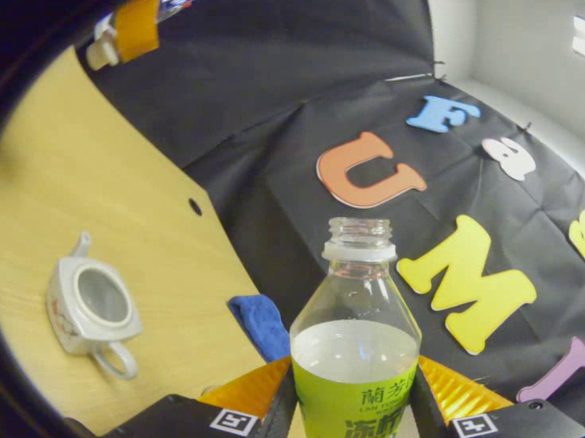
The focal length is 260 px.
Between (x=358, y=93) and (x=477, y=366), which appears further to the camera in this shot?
(x=358, y=93)

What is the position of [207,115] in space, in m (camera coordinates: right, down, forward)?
(-0.327, -0.418, 0.819)

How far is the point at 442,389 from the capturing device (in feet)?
0.245

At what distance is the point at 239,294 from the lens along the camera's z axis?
511 mm

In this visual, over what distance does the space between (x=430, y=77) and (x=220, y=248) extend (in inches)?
59.55

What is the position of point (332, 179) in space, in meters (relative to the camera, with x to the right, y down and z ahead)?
(0.121, -0.142, 0.791)

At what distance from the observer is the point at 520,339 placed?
1.326 ft

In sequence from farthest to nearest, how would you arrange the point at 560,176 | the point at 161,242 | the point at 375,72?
the point at 375,72
the point at 560,176
the point at 161,242

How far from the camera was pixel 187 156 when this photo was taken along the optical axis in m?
0.887

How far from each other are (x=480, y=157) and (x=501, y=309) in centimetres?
67.9

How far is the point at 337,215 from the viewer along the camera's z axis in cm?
72.3

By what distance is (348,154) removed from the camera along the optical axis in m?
0.836

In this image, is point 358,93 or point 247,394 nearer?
point 247,394

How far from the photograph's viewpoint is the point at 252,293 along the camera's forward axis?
1.888 feet

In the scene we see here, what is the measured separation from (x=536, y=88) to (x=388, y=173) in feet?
6.618

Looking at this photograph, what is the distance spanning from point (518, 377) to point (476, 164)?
86.4 centimetres

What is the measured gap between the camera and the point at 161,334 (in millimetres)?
224

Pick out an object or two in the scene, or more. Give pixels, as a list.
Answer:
- pale lid (104, 48)
- water bottle (356, 349)
